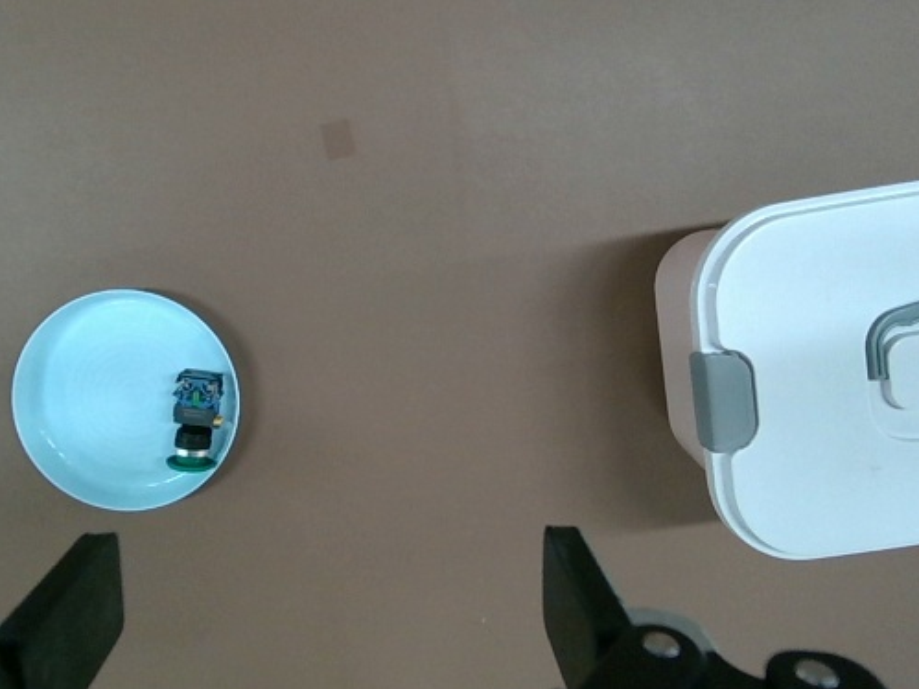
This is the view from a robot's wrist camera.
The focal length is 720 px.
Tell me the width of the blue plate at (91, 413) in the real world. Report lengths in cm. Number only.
18.7
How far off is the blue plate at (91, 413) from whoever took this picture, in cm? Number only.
59.9
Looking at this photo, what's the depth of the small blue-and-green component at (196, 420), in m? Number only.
0.572
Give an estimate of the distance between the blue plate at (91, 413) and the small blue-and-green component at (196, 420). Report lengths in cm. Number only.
10.0
